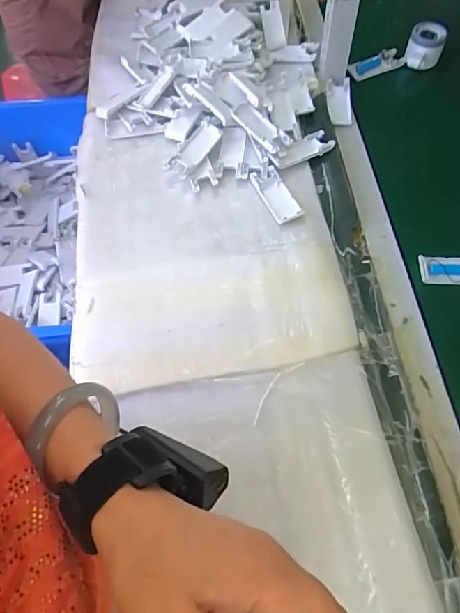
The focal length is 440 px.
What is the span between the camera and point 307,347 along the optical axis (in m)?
0.536

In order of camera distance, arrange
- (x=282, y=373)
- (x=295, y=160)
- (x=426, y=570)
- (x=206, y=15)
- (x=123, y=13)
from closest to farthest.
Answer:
(x=426, y=570) < (x=282, y=373) < (x=295, y=160) < (x=206, y=15) < (x=123, y=13)

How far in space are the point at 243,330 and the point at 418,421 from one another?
0.228 meters

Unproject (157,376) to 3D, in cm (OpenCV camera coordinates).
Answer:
(-8.7, 8.5, 52.7)

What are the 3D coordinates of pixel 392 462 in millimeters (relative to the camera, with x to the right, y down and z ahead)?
(177, 170, 476)

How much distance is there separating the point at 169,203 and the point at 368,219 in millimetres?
295

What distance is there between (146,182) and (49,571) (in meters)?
0.559

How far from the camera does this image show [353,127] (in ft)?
2.392

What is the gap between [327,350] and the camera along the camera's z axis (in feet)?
1.753

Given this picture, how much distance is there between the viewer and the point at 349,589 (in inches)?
16.73

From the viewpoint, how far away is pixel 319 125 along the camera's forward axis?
0.719 metres

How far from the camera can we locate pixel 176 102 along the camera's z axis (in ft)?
2.393

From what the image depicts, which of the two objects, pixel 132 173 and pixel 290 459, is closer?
pixel 290 459

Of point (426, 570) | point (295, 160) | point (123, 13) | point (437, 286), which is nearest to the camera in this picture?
point (426, 570)

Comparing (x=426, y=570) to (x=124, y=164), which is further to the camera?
(x=124, y=164)

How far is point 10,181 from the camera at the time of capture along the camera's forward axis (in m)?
0.970

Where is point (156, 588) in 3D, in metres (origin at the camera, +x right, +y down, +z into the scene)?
(-0.032, 0.121, 0.187)

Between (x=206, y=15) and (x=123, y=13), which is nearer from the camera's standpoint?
(x=206, y=15)

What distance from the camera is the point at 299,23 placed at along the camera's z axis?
887 mm

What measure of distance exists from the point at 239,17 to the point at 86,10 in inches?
15.63

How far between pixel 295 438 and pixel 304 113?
53.3 cm

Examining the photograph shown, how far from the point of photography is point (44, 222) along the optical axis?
3.144 ft

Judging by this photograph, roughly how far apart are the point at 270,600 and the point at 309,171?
1.966 ft
